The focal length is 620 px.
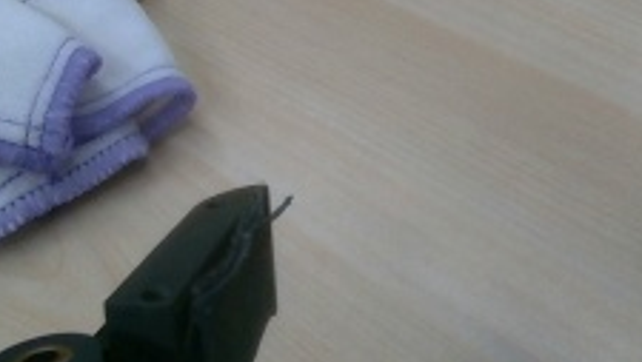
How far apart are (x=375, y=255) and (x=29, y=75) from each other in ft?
0.322

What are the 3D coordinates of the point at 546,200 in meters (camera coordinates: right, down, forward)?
(0.058, 0.005, 0.152)

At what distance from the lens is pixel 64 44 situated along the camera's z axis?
0.561 feet

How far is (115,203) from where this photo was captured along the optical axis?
0.185m

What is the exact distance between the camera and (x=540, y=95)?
171mm

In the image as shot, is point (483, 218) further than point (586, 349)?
Yes

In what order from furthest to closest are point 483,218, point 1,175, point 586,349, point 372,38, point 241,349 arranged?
point 372,38, point 1,175, point 483,218, point 586,349, point 241,349

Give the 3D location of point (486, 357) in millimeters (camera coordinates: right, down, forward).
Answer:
(37, 40, 135)

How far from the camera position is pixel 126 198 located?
0.609ft

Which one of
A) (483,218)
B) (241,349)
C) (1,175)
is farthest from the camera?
(1,175)

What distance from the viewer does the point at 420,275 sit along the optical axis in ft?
0.493

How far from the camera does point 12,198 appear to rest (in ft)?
0.569

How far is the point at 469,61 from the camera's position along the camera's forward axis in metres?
0.184

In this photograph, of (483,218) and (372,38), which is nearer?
(483,218)

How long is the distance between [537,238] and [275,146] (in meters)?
0.079

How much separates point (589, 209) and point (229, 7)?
0.140 m

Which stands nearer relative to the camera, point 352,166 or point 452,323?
point 452,323

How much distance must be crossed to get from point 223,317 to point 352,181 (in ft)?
0.316

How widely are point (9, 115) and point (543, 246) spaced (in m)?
0.136

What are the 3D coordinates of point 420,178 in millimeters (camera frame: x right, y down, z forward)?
(27, -1, 165)

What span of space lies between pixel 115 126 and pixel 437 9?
0.341 ft

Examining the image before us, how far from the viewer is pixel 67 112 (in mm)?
167

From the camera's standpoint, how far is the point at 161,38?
18.8cm
